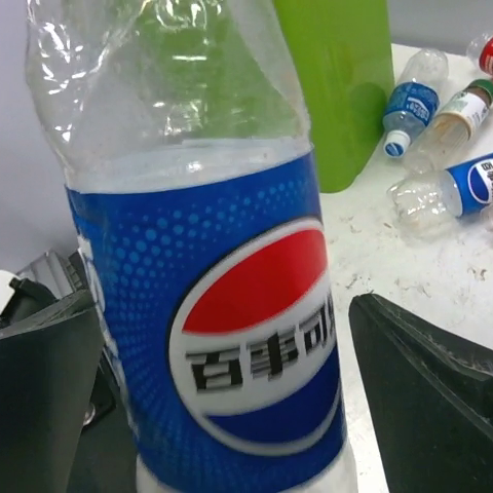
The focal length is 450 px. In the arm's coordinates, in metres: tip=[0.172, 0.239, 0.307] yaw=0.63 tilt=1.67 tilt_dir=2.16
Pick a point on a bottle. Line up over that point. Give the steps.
Bottle: pixel (183, 122)
Where the gripper would land: below the image
Offset right in the image ≈ 0.022 m
Offset up in the image ≈ -0.020 m, ignoring height (the point only appears above the landing spot because of the viewpoint)
Image right, in the arm's axes = (cos(yaw), sin(yaw)) = (cos(0.63), sin(0.63)) = (0.808, 0.589)
Image up, in the arm's axes = (-sin(yaw), cos(yaw)) = (-0.589, 0.808)
Move = offset right × image right + offset up × image up = 0.022 × (0.808, 0.589) + (-0.020) × (-0.589, 0.808) = (0.030, -0.003) m
New position = tip + move = (0.172, 0.239) + (0.030, -0.003) = (0.202, 0.236) m
Length of the move = √(0.030² + (-0.003)²) = 0.030 m
Lined up before moving (within 0.02 m)? 0.030 ≥ 0.02, so no
